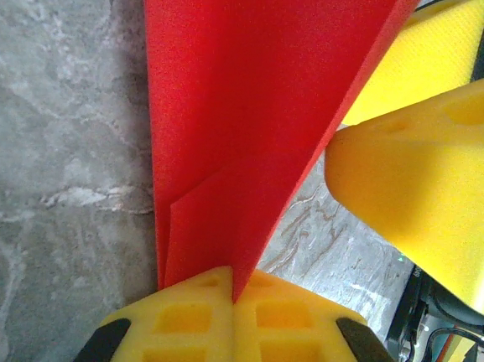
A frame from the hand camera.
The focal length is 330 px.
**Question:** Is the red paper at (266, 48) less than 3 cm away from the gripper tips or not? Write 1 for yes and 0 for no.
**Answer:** 0

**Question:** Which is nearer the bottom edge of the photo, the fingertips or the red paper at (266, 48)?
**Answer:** the fingertips

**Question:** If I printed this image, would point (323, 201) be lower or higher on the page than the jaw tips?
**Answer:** higher

